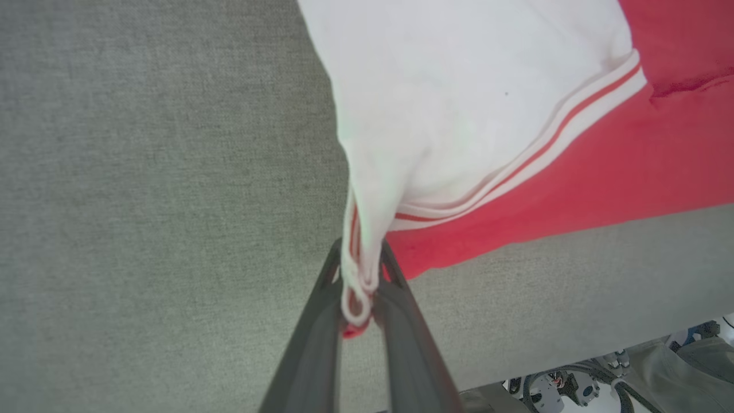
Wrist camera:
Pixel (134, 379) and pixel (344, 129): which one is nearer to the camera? Pixel (344, 129).
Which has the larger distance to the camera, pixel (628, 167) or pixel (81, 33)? Pixel (628, 167).
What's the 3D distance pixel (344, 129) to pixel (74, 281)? Roughly 15.2 centimeters.
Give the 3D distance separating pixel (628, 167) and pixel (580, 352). Roughly 14.3 centimeters.
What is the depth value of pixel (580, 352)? Roughly 20.5 centimeters.
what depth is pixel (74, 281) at Roughly 13.2 centimeters.
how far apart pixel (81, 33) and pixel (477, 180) Roughly 18.3 centimeters.
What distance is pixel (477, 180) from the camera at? Roughly 13.7 centimeters.
